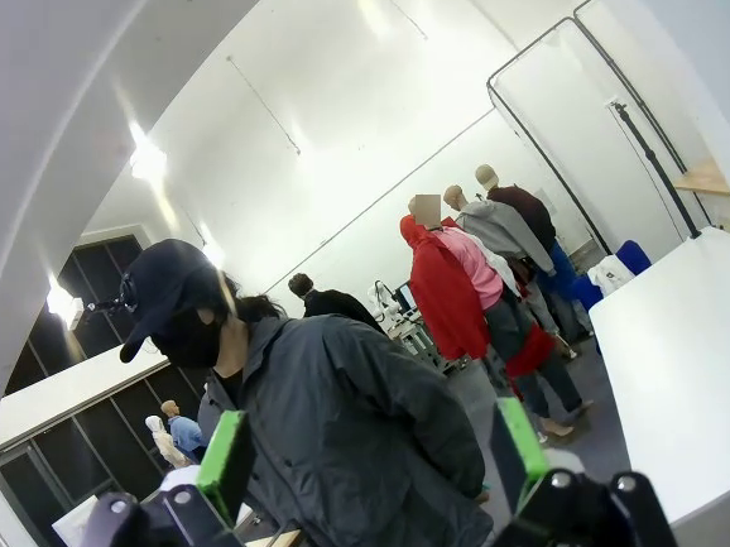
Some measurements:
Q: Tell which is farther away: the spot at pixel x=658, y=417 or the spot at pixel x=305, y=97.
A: the spot at pixel x=305, y=97
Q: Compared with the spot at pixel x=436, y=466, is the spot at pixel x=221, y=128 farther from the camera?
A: yes
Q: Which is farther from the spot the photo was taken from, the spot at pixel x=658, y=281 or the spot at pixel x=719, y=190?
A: the spot at pixel x=719, y=190
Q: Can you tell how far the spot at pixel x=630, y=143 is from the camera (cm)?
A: 303cm
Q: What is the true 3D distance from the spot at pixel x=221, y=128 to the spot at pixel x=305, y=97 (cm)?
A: 132cm
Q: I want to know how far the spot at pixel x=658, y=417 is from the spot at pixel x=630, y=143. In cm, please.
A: 303cm
